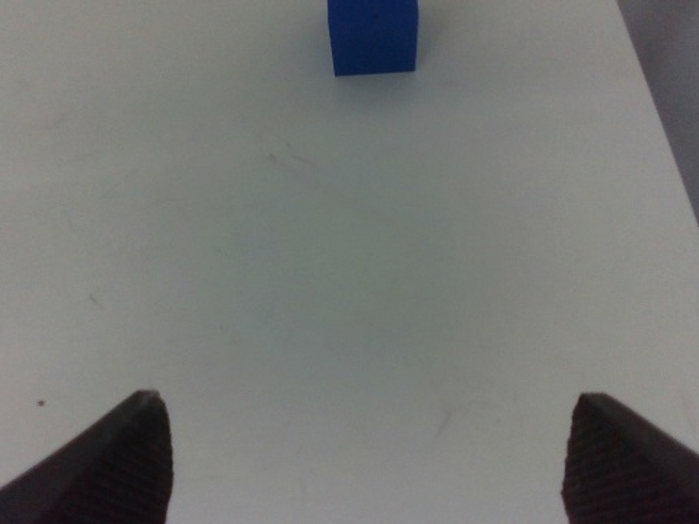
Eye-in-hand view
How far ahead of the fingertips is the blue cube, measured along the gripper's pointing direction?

11.7 in

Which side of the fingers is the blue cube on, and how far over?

right 0.6 in

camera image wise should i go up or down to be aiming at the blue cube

up

